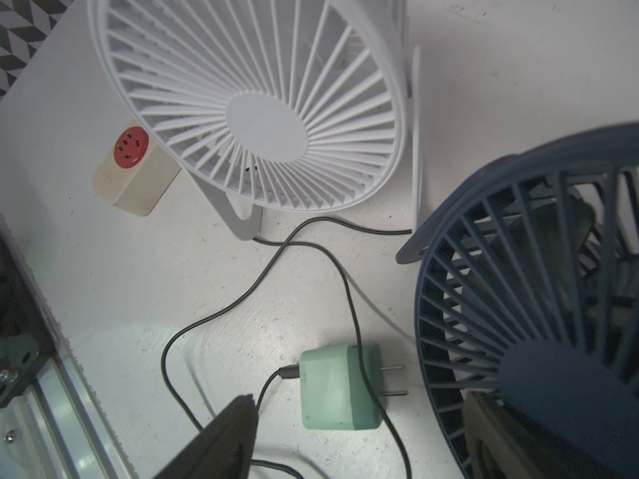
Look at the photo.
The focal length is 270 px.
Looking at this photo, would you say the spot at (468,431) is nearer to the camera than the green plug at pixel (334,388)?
yep
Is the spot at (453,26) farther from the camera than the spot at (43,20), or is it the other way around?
It would be the spot at (43,20).
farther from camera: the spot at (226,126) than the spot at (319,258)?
nope
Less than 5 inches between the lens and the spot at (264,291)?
nope
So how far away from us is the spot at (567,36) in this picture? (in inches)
I'd estimate 6.7 inches.
